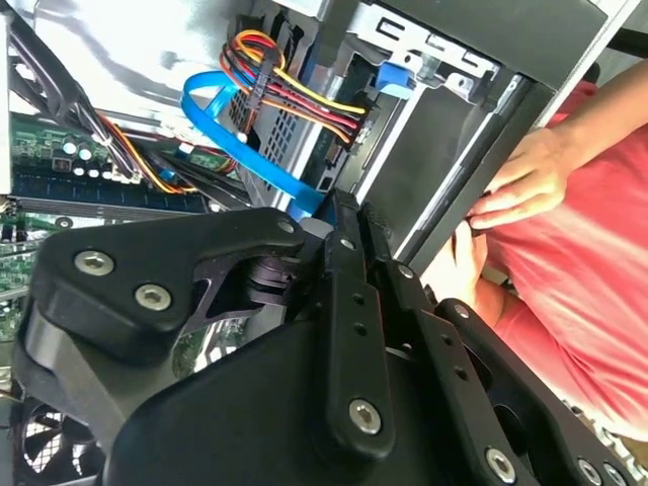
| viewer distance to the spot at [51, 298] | 64 mm |
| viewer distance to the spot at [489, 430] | 70 mm |
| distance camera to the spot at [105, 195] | 290 mm |
